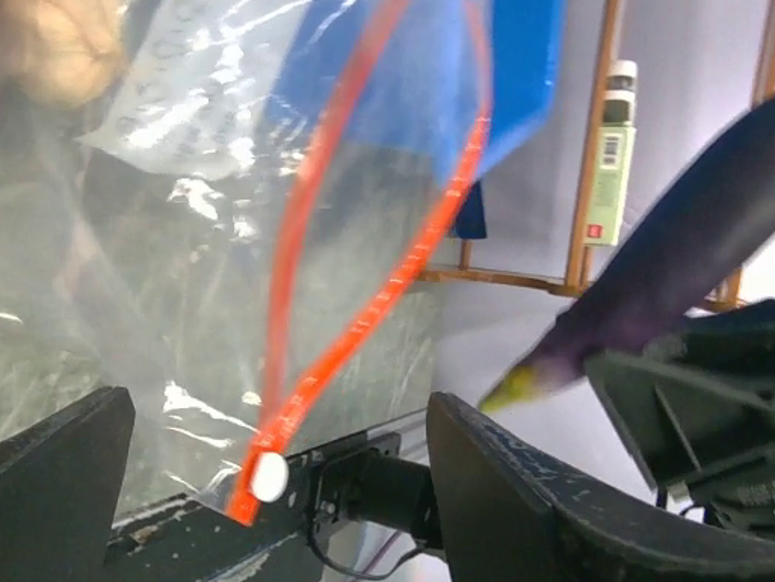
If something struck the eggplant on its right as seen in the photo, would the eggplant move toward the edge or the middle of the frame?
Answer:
The middle
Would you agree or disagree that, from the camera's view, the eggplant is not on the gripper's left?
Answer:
Agree
